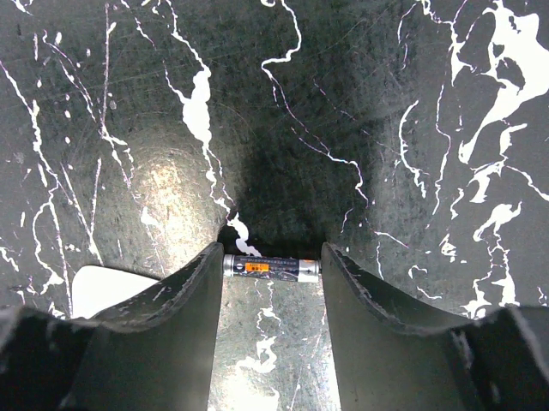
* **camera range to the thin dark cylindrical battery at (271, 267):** 147 mm
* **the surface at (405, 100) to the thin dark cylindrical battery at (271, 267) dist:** 88 mm
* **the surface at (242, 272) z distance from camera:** 148 mm
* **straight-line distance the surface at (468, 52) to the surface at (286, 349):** 154 mm
